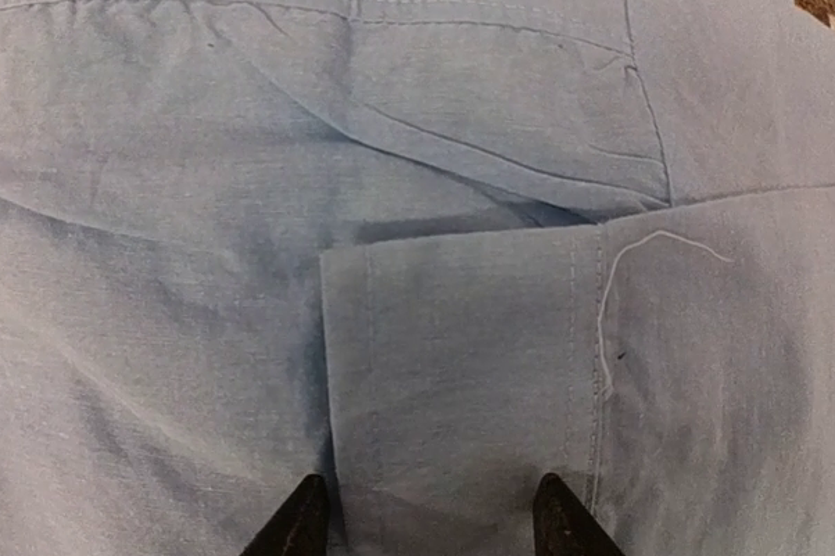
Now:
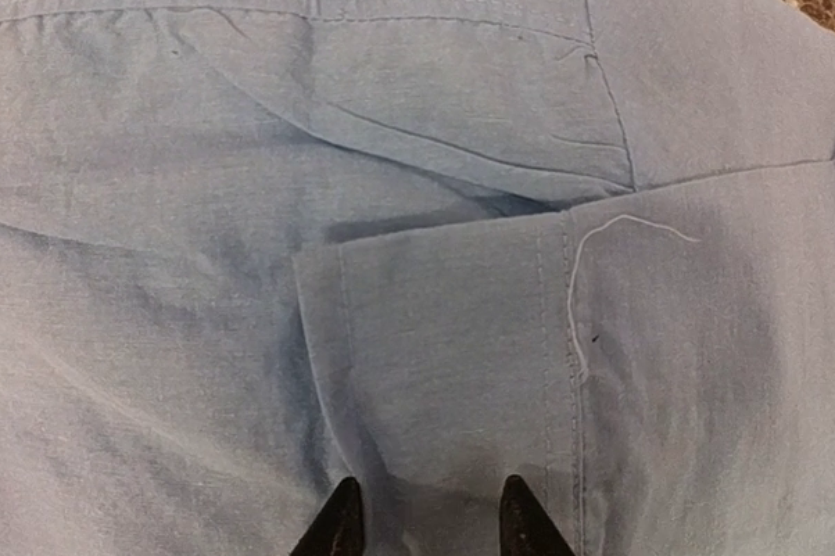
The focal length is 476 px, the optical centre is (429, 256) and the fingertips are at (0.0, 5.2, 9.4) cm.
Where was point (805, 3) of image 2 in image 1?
out of view
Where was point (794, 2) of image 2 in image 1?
out of view
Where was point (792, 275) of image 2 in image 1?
[822, 298]
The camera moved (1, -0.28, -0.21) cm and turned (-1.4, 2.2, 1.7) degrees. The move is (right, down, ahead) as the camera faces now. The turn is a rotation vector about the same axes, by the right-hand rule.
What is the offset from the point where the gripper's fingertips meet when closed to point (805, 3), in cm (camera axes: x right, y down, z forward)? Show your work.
Match in image 1: out of view, so can't triangulate
Depth by eye ~ 13.4 cm
Right of the camera ~ 15.5 cm
Down from the camera ~ -10.4 cm
From the fingertips = (right, down, depth) - fingertips = (15.5, -10.4, 13.4) - (0.0, 5.2, 9.4) = (15.5, -15.6, 4.0) cm
Between the fingers? no
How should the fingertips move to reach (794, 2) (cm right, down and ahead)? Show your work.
Match in image 1: out of view, so can't triangulate
Depth by eye ~ 13.3 cm
Right of the camera ~ 14.7 cm
Down from the camera ~ -10.2 cm
From the fingertips = (right, down, depth) - fingertips = (14.7, -10.2, 13.3) - (0.0, 5.2, 9.4) = (14.7, -15.4, 3.9) cm
Between the fingers? no
